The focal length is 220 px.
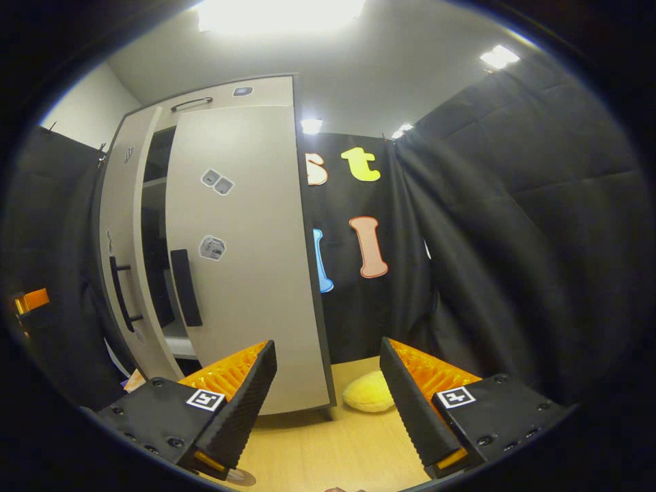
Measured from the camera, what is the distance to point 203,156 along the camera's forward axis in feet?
1.04

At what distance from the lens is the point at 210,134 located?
31.9 cm

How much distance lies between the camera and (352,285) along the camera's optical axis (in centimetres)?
91.3

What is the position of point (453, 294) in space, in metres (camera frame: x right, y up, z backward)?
(0.552, -0.236, -0.822)

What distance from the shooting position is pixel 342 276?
89.9 cm

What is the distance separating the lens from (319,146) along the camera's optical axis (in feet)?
3.53

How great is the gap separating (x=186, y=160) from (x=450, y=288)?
1042mm

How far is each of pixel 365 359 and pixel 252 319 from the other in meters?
0.80

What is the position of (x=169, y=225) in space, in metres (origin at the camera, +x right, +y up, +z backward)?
(-0.267, 0.042, -0.296)

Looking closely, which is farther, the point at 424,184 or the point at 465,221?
the point at 424,184

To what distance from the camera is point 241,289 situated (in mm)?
344

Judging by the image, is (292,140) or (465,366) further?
(465,366)

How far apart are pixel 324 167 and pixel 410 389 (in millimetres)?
1088

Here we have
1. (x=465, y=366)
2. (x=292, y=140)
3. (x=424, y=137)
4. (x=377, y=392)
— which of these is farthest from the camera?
(x=424, y=137)

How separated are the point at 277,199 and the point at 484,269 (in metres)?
0.79

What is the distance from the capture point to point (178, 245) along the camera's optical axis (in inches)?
11.85

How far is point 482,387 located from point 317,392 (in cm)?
46.7

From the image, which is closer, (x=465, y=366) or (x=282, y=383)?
(x=282, y=383)

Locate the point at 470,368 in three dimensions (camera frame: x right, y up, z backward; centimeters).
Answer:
(61.0, -58.6, -63.7)

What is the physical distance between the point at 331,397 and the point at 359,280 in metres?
0.59

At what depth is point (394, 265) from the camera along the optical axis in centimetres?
101.5

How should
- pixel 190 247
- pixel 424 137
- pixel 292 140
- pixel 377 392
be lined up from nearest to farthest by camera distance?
pixel 190 247 → pixel 292 140 → pixel 377 392 → pixel 424 137

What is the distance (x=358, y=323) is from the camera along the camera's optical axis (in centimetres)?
91.8
